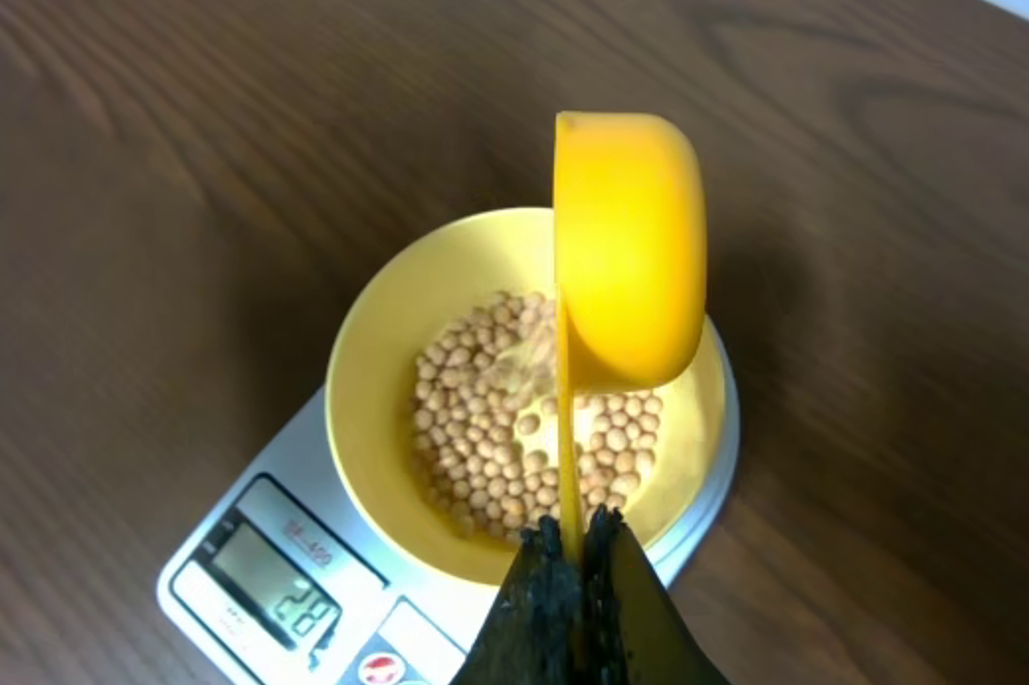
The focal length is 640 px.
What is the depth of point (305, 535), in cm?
23.8
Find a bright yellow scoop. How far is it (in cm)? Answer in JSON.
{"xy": [630, 228], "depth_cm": 11.3}
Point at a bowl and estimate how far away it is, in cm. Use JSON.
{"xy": [483, 254], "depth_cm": 22.0}
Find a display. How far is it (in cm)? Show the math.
Pixel: (295, 612)
Edge pixels: (227, 543), (318, 634)
Span in the image = √((318 − 227)² + (634 − 543)²) = 129 px
Real span ≈ 4.9 cm
Distance = focal length × real span / span in the image = 640 × 4.9 / 129 = 24.3 cm
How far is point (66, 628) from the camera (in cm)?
24.8
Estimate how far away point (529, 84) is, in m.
0.337
